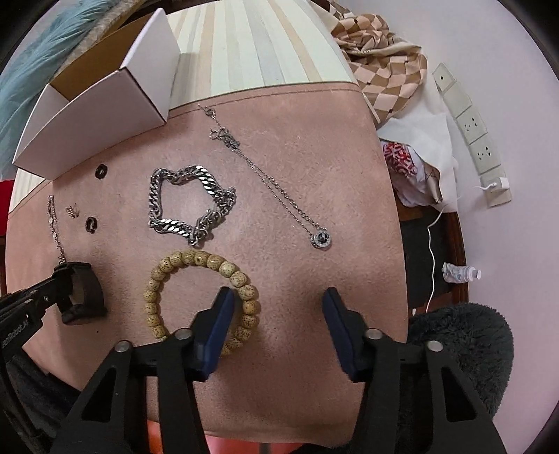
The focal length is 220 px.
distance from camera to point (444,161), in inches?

roughly 14.8 in

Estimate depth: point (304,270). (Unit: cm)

roughly 12.9 cm

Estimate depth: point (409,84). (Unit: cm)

roughly 38.1 cm

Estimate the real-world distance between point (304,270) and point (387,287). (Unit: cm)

roughly 5.9 cm

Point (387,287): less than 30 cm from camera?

yes

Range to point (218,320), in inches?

roughly 3.5 in

